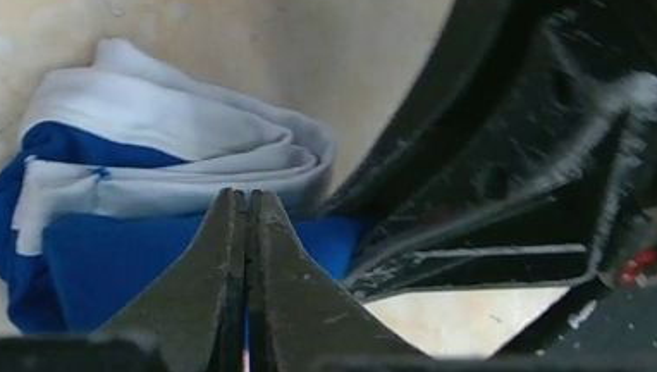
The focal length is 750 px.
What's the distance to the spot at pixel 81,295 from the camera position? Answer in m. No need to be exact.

I'd estimate 0.18 m.

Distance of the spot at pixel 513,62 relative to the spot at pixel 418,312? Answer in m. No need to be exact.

About 0.14 m, straight-line.

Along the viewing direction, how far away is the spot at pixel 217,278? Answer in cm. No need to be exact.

It's 10 cm away.

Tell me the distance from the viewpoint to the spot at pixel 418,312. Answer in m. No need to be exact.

Roughly 0.28 m.

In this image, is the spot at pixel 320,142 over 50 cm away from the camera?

Nope.

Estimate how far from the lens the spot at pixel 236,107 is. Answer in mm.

Somewhere near 228 mm.

